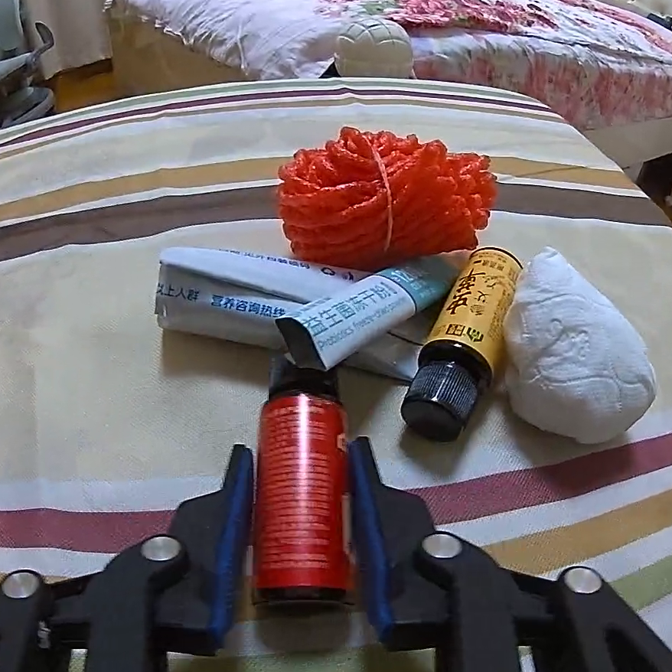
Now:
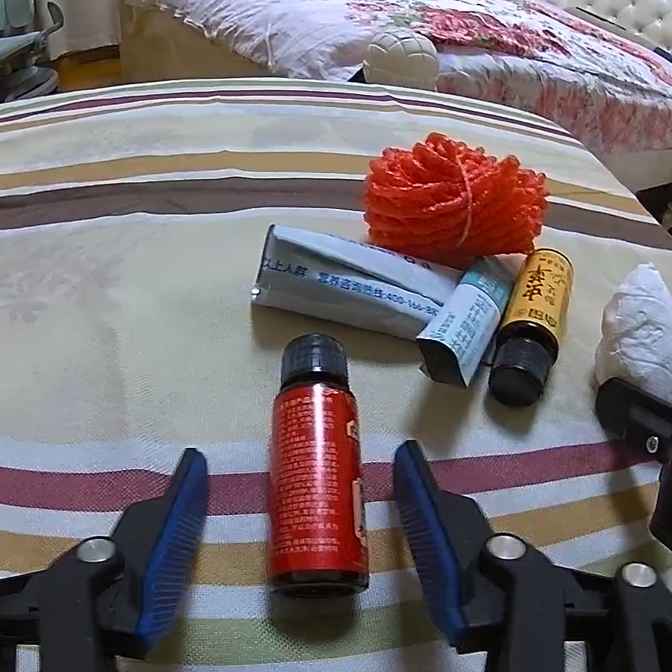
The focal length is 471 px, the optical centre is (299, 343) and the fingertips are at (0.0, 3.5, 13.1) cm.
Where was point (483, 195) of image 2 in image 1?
[403, 191]
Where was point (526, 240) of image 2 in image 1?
[466, 235]
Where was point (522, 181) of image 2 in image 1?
[451, 168]
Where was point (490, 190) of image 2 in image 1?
[410, 184]
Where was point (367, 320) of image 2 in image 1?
[273, 341]
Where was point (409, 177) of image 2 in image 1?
[319, 181]
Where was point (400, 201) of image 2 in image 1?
[308, 209]
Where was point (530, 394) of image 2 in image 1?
[453, 428]
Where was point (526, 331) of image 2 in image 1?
[449, 352]
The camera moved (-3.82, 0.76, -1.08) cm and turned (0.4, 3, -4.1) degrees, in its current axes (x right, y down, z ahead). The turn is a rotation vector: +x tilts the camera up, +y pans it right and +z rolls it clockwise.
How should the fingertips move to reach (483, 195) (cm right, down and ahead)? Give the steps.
Match in image 1: (403, 191)
Lens distortion: too large to triangulate
Estimated depth ≈ 15.7 cm
Right of the camera ≈ 6.7 cm
Down from the camera ≈ -5.4 cm
From the fingertips = (right, down, depth) - fingertips = (6.7, -5.4, 15.7) - (0.0, 3.5, 13.1) = (6.7, -8.9, 2.6) cm
Between the fingers? no
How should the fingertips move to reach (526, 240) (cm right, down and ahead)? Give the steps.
Match in image 1: (466, 235)
Lens distortion: too large to triangulate
Estimated depth ≈ 16.8 cm
Right of the camera ≈ 9.0 cm
Down from the camera ≈ -4.1 cm
From the fingertips = (right, down, depth) - fingertips = (9.0, -4.1, 16.8) - (0.0, 3.5, 13.1) = (9.0, -7.6, 3.7) cm
Between the fingers? no
